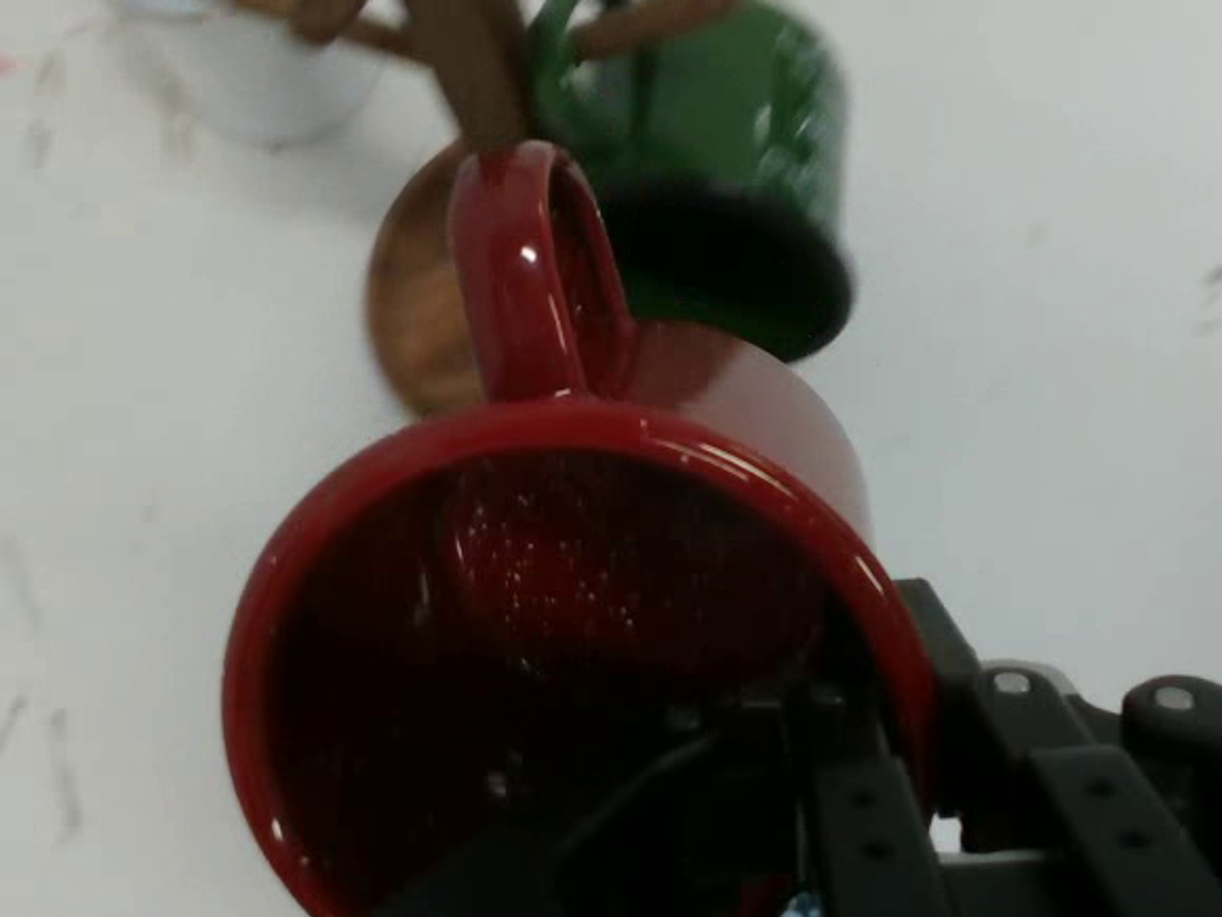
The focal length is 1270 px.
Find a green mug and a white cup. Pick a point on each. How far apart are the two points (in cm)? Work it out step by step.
Green mug: at (704, 135), depth ≈ 28.4 cm
White cup: at (260, 85), depth ≈ 43.0 cm
Difference across the image ≈ 15.7 cm
Depth difference = 43.0 - 28.4 = 14.6 cm
Total distance = √(difference across the image² + depth difference²) = √(15.7² + 14.6²) = 21.4 cm
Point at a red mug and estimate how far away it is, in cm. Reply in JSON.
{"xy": [605, 547], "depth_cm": 21.4}
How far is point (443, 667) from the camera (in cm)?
21.1
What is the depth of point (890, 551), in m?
0.41
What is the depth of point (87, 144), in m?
0.48
